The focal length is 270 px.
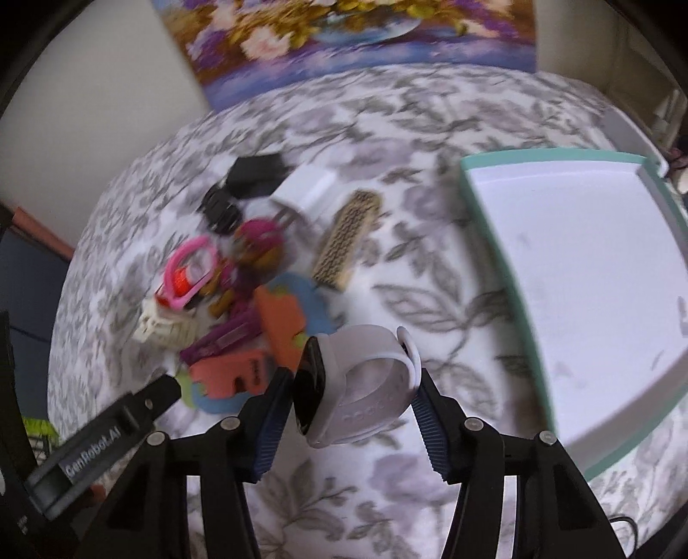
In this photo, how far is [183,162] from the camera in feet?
1.057

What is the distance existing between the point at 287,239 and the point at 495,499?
210 millimetres

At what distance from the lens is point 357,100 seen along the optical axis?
0.249 metres

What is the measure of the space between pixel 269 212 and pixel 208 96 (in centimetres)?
37.5

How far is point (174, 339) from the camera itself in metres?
0.189

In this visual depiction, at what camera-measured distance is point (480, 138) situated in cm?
19.8

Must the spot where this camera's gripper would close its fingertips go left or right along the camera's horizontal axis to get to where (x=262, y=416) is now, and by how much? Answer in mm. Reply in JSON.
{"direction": "left", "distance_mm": 29}

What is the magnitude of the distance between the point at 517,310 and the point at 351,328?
0.108m

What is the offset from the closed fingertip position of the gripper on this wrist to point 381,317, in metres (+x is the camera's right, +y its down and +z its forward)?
(0.020, -0.027, 0.039)

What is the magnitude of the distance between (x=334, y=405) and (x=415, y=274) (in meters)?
0.113

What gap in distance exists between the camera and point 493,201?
173 millimetres

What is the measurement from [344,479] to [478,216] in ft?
0.642

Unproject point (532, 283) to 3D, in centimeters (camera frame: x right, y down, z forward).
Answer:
(12.4, -1.3, 14.7)

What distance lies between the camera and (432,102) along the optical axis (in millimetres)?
230

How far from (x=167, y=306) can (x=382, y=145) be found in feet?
0.819

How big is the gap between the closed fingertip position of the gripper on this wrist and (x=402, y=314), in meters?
0.057

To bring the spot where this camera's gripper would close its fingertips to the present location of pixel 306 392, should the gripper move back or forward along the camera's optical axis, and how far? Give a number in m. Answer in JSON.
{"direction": "back", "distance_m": 0.032}

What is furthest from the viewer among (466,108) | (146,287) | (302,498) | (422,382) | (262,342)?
(146,287)

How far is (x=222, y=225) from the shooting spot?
20.4 centimetres

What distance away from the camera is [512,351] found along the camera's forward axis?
0.461ft

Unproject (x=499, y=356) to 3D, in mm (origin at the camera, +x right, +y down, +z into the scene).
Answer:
(93, 33, 142)

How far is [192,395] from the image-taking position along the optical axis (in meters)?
0.164

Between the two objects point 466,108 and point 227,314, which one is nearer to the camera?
point 227,314

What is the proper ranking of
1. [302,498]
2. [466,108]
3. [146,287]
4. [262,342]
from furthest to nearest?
[146,287] > [466,108] > [262,342] > [302,498]

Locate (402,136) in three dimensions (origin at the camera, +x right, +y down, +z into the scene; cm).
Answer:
(5.2, -16.1, 21.7)

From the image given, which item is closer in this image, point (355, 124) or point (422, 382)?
point (422, 382)

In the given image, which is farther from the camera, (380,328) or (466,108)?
(466,108)
